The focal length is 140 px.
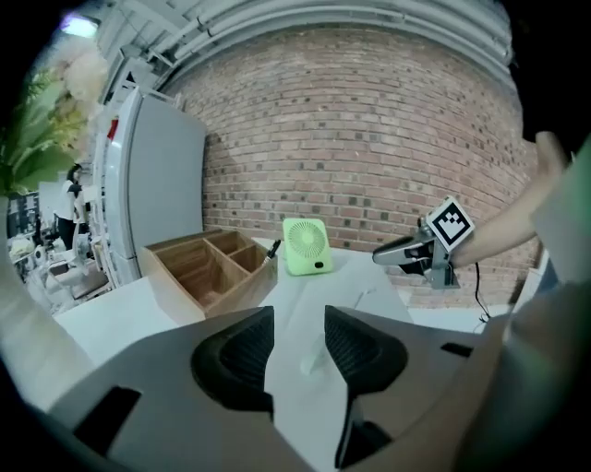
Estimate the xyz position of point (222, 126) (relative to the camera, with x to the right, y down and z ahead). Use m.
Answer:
(-0.544, -0.802, 0.778)

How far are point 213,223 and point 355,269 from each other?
0.996 meters

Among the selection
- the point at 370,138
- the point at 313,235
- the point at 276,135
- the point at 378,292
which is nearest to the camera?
the point at 378,292

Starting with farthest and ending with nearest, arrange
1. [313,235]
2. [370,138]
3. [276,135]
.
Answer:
[276,135] → [370,138] → [313,235]

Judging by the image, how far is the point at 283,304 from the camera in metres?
0.253

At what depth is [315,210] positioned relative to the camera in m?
0.757

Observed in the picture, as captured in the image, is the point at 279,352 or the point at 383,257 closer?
the point at 279,352

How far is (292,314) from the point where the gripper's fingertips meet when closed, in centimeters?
14.6

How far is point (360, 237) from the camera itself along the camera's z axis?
2.380 feet

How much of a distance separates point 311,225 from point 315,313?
257mm

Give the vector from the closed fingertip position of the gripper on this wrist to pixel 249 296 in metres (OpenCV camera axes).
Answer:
(-0.085, 0.042, 0.100)

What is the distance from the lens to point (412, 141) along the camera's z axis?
538 millimetres

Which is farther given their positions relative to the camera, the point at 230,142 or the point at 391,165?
the point at 230,142

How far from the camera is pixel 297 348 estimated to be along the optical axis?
0.533 ft

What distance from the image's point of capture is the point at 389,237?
2.246 ft

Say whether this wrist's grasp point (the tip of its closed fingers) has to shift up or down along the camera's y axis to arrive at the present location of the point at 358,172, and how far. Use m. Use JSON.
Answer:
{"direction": "up", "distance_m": 0.392}

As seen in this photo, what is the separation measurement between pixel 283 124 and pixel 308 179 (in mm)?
378

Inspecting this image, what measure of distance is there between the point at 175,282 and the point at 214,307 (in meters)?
0.055

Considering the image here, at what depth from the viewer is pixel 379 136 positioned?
1.913 feet

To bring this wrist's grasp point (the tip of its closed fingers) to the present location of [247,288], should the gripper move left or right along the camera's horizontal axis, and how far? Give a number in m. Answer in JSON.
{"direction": "left", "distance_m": 0.085}

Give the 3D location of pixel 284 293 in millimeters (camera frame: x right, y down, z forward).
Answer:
(-28, 121, 288)

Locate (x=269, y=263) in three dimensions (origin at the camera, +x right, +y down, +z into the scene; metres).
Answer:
(-0.056, 0.050, 0.267)

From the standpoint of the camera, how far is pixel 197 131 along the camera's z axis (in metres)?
0.679

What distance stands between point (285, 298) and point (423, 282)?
2.976 ft

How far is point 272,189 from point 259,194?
9.0 cm

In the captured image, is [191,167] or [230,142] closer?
[191,167]

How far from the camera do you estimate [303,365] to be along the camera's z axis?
0.454 feet
